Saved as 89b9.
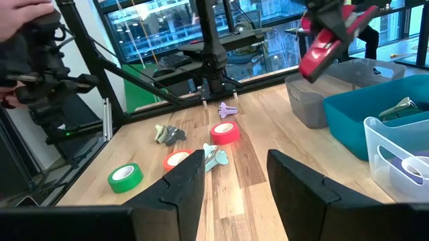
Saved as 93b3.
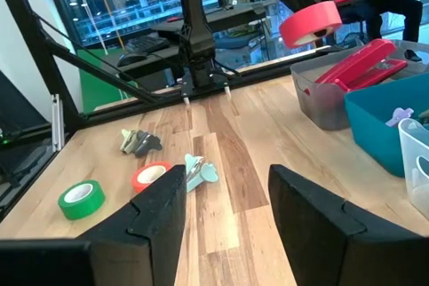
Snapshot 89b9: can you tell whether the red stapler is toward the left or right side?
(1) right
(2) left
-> 1
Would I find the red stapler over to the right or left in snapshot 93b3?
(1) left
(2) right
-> 2
